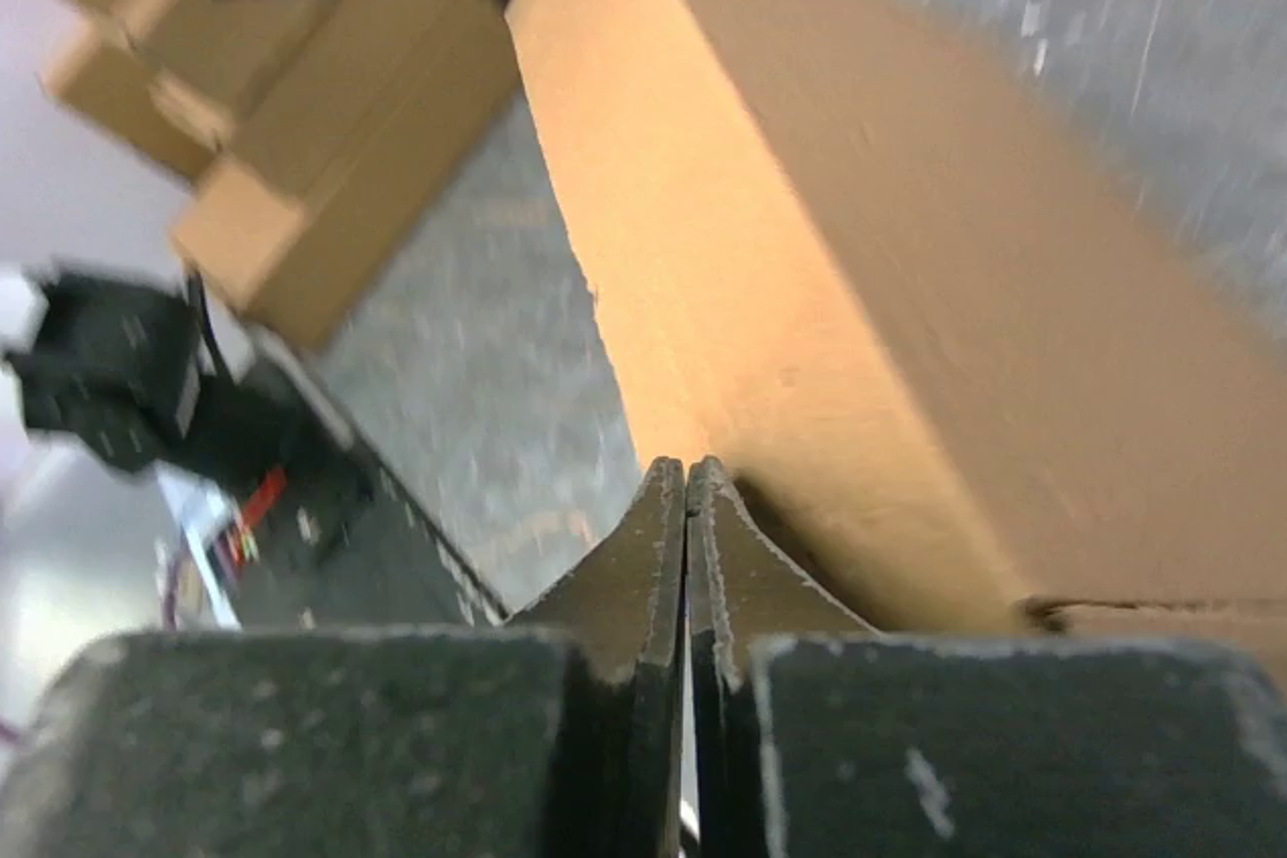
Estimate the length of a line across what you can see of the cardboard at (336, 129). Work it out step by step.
Physical size ≈ 11.3 cm
Edge pixels: (278, 85), (430, 200)
Size in the image = √((430 - 278)² + (200 - 85)²) = 191 px
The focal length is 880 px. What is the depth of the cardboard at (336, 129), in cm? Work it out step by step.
Depth = focal length × physical size / size in the image = 880 × 11.3 / 191 = 52.1 cm
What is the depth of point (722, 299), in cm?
16.6
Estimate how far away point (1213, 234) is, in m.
0.302
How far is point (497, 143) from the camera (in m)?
0.579
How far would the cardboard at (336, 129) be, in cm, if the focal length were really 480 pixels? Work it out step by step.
Depth = focal length × physical size / size in the image = 480 × 11.3 / 191 = 28.4 cm
